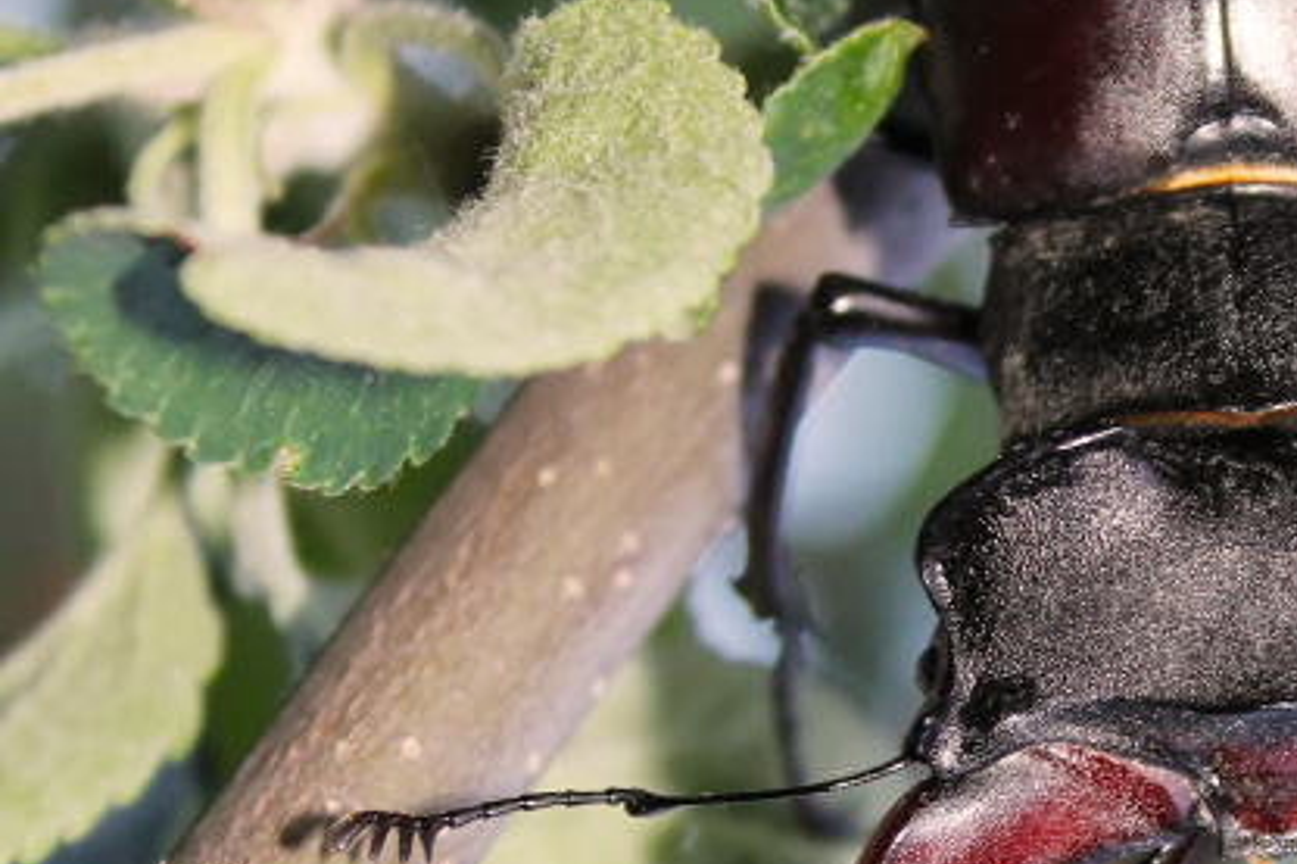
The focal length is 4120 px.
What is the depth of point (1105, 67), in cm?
16.3
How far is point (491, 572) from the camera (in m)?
0.150
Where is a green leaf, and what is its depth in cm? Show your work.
Position in the image: (547, 219)
Edge pixels: (279, 347), (752, 110)
Size in pixels = sqrt((752 - 279)^2 + (347 - 110)^2) = 529 px
Actual size: about 1.7 cm
Distance = focal length * actual size / size in pixels = 4120 * 1.7 / 529 = 13.2 cm
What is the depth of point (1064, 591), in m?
0.149
